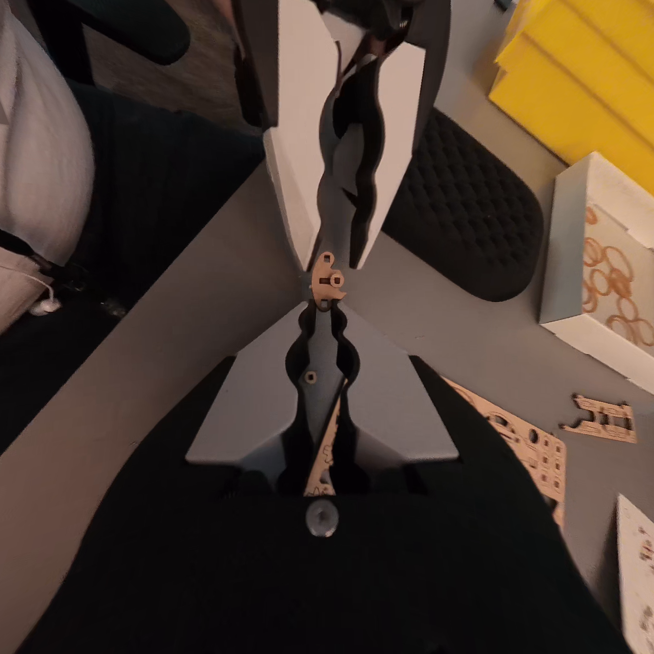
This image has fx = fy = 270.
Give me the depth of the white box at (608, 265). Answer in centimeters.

28.2 centimeters.

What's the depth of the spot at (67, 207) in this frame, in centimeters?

20.7 centimeters.

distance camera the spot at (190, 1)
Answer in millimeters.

1099 millimeters.

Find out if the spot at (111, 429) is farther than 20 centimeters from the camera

No.

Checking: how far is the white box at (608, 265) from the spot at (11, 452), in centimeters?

46.7 centimeters.

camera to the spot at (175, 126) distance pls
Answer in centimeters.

29.9 centimeters.

